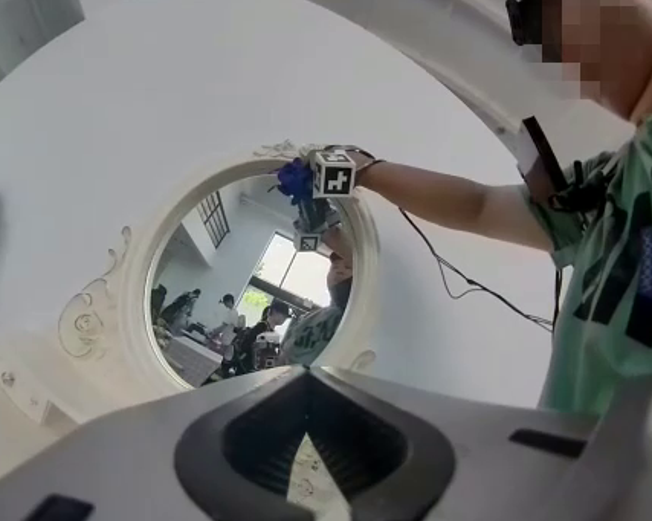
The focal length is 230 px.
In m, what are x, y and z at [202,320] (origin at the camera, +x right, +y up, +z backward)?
(-0.265, -0.131, -0.448)

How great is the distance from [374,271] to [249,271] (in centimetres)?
29.3

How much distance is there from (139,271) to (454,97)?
1.679 metres

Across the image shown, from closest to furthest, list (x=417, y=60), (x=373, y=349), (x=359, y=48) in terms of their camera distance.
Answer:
(x=373, y=349) → (x=359, y=48) → (x=417, y=60)

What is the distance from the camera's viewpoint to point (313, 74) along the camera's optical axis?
0.797 metres

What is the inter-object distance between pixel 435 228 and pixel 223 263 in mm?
606

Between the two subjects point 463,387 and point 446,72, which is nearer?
point 463,387

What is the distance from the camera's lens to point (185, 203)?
18.69 inches

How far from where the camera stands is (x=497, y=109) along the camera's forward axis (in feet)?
11.370

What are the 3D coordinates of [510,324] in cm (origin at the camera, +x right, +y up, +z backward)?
(61.4, -21.3, -65.3)

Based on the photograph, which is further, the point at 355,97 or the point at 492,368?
the point at 355,97

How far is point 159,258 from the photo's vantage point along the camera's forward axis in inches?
17.62

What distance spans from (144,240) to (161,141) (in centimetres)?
33.2

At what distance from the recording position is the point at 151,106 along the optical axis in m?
0.550

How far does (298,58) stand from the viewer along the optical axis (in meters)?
0.821

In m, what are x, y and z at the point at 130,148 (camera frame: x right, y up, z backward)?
(-0.554, 0.321, -0.484)

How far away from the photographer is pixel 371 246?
1.812 feet

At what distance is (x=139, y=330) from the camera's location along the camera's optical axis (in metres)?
0.358

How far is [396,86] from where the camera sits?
934 mm

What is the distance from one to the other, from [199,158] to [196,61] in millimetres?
594

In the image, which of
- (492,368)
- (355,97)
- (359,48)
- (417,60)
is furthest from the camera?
(417,60)

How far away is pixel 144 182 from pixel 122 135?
241mm
